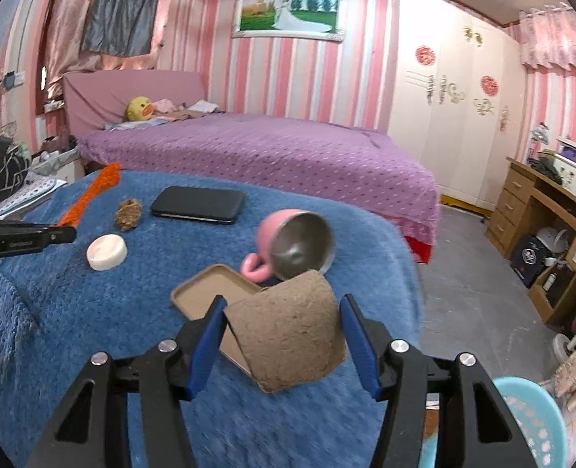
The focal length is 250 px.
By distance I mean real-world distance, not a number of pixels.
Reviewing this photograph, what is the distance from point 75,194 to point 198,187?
1.055ft

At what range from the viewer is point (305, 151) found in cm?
98.2

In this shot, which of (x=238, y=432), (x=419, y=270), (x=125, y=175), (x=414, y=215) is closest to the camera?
(x=238, y=432)

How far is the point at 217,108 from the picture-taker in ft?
8.794

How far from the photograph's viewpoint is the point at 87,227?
1.024ft

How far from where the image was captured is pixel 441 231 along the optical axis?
64.21 inches

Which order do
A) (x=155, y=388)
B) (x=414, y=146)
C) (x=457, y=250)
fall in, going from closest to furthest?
(x=155, y=388)
(x=457, y=250)
(x=414, y=146)

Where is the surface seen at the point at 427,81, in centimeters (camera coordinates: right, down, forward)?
(129.9, -141.1, 166.9)

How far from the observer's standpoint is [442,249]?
1.384 meters

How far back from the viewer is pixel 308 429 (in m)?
0.133

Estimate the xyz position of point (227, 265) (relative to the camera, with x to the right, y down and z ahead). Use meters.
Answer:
(-0.072, 0.038, 0.285)

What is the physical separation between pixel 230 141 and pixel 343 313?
1.081m

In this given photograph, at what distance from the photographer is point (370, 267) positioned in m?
0.295

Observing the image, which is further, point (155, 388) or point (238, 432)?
point (238, 432)

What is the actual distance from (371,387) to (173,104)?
2.851m

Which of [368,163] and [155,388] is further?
[368,163]

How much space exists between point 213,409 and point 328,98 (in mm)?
2968

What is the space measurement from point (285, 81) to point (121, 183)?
8.809 feet

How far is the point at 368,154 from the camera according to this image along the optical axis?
1.013m

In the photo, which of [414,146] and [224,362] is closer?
[224,362]

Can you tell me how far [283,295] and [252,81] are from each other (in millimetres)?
3125

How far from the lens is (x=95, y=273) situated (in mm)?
235

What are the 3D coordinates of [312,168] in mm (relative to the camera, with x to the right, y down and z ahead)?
(97, -258, 942)
